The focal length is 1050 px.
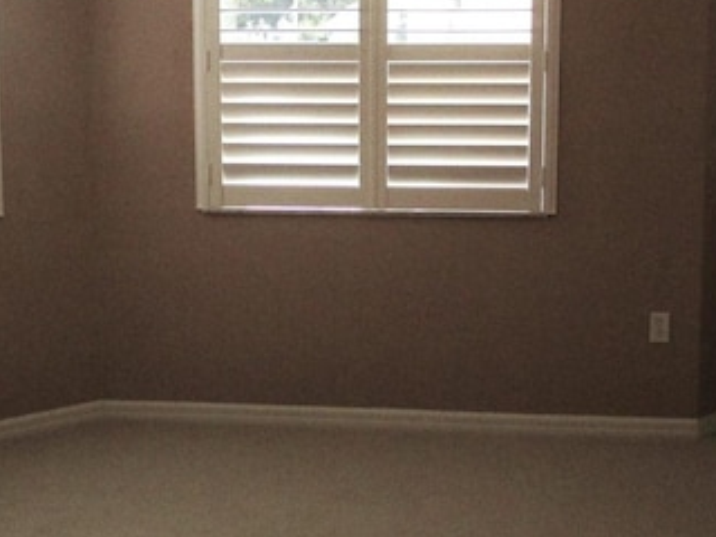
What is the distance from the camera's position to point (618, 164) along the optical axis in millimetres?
3839

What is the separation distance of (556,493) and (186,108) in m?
1.97

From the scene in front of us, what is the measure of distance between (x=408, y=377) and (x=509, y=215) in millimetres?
748

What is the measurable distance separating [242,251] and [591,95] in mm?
1467

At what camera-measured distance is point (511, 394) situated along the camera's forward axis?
4.08m

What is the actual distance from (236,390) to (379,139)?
1168 millimetres

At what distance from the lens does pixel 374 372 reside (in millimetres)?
4142

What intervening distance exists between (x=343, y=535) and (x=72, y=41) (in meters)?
2.18

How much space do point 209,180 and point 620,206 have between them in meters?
1.57

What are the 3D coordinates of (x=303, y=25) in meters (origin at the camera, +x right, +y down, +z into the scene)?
(-0.21, -0.91, 3.88)

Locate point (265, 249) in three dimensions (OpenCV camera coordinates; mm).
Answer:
(-365, -77, 4116)

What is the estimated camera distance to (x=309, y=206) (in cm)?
403

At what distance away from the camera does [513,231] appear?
395cm

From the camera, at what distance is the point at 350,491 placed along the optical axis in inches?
141

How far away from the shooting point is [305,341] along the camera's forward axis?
416 centimetres

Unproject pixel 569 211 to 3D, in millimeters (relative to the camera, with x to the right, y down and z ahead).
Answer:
(789, -215, 3903)

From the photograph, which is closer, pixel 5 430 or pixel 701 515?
pixel 701 515

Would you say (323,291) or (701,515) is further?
(323,291)

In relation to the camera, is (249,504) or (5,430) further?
(5,430)

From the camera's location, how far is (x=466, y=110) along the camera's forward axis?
3.87 metres

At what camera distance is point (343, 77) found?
3906 millimetres
